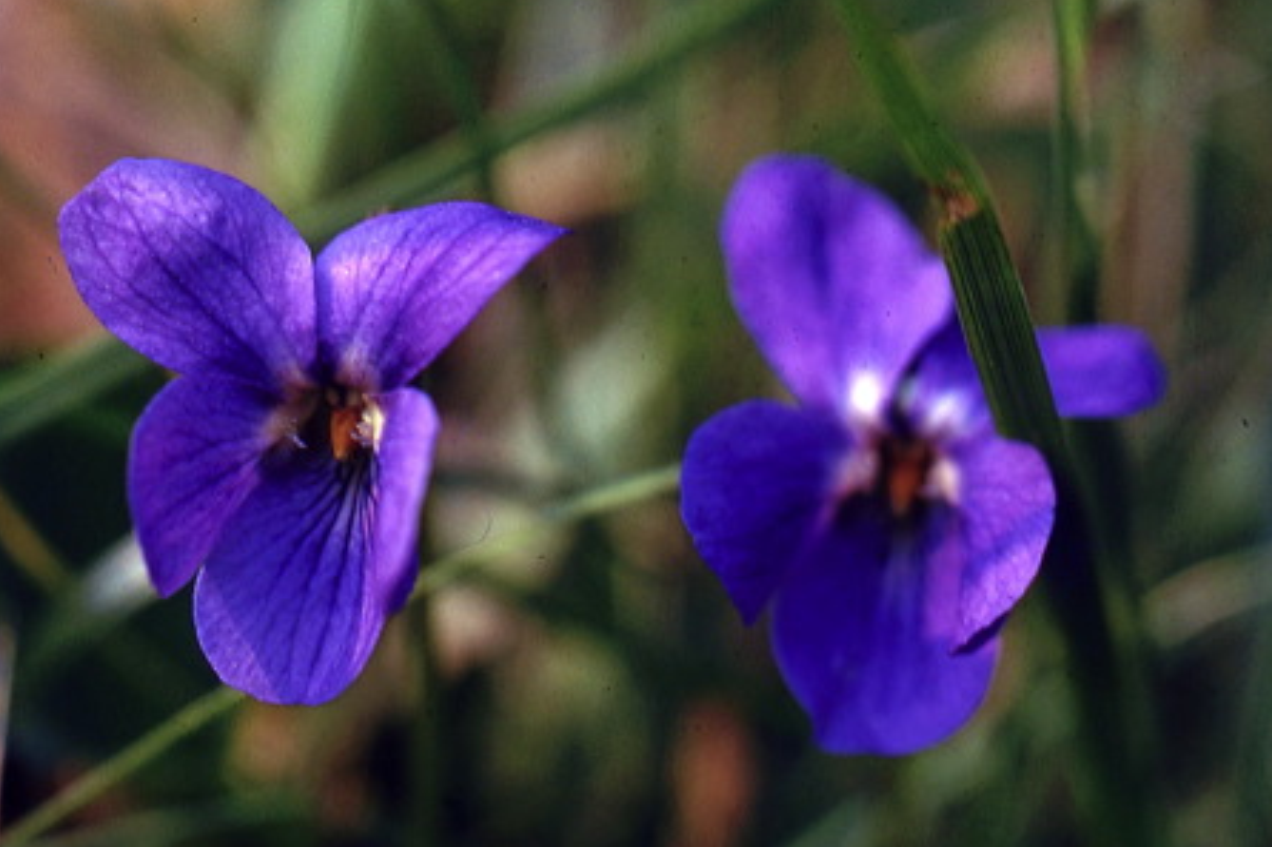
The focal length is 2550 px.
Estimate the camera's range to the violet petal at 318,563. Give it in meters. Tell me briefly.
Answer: 0.088 m, roughly.
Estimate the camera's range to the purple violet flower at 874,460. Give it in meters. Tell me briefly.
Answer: 0.098 m, roughly.
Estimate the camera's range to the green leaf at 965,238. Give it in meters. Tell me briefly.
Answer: 0.084 m, roughly.
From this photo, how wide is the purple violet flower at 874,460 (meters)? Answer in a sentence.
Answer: I'd say 0.018 m.
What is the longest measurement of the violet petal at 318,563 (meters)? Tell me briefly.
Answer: Looks like 0.012 m.
